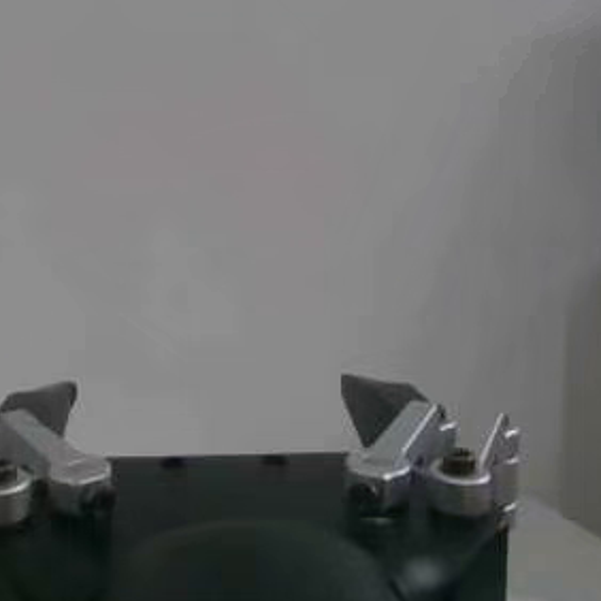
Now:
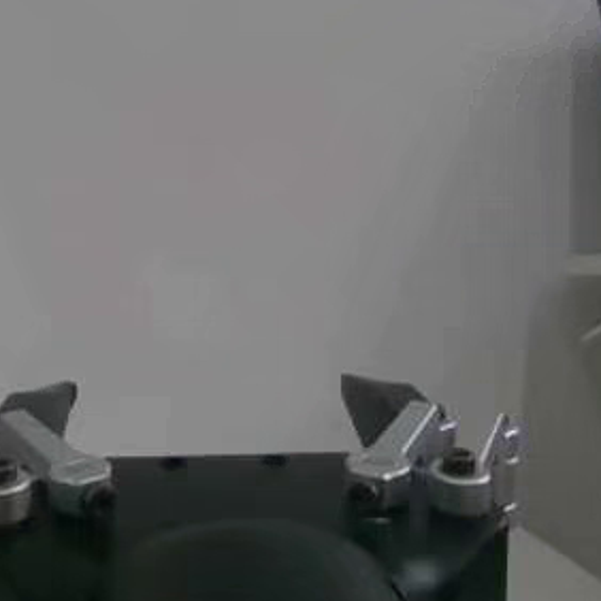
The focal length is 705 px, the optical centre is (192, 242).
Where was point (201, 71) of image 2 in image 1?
[227, 72]
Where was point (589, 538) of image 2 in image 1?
out of view
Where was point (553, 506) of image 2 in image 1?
[598, 495]
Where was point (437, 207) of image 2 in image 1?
[471, 198]
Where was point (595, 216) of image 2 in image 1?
out of view
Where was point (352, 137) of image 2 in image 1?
[381, 131]
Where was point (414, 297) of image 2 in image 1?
[450, 289]
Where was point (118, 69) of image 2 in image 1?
[144, 74]
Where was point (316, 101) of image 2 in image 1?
[344, 96]
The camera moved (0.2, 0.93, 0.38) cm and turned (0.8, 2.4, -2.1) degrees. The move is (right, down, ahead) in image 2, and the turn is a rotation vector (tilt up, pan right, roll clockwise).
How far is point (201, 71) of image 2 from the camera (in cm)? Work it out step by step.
Match in image 1: (227, 72)
Lens distortion: small
Without the rotation = (227, 72) rotated by (-0.8, -2.4, 2.1) degrees = (203, 83)
Shift in y = 83 - 71 = 12 px
Pixels from centre = 83 - 242 = -159 px
Depth = (focal length · move down - pixels from centre · move ahead) / shift = (705 · 0.93 - (-159) · 0.38) / 12 = (655.65 - (-60.42)) / 12 = 716.07 / 12 = 59.7 cm
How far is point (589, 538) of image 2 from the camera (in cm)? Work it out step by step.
Match in image 1: out of view, so can't triangulate
Depth ≈ 62.5 cm
